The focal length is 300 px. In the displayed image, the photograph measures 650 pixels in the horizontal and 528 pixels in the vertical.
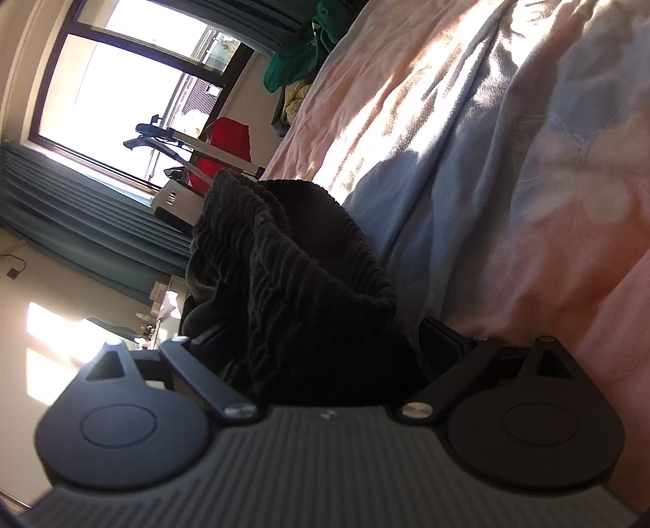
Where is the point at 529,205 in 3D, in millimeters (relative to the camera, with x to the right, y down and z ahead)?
(93, -22, 120)

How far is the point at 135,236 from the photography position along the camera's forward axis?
5.630 feet

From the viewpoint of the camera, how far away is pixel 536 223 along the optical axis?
0.370 feet

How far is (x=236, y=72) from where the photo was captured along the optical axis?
1470 millimetres

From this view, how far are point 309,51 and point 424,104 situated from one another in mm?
1260

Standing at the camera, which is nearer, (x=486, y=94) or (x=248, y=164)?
(x=486, y=94)

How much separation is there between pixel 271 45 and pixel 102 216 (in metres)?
1.491

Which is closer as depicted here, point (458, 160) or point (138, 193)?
point (458, 160)

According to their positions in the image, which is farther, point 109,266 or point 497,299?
point 109,266

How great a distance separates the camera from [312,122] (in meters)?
0.463

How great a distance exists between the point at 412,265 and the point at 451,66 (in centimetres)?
18.8

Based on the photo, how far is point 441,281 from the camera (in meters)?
0.152

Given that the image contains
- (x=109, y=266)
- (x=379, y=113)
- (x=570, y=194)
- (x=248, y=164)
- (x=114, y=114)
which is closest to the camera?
(x=570, y=194)

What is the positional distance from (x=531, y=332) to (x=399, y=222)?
122 millimetres

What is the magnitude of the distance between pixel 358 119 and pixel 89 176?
192.9cm

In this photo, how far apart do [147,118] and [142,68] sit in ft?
1.157

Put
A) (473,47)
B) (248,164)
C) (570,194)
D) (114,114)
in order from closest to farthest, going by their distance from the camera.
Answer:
(570,194) → (473,47) → (248,164) → (114,114)

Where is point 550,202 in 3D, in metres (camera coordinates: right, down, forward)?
(0.098, -0.023, 0.109)

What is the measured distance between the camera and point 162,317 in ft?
4.977

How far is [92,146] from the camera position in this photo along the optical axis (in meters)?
1.550

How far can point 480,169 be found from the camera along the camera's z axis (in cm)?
15.3

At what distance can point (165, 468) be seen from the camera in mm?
36

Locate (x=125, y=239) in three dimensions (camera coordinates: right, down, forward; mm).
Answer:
(-1386, -90, 1700)
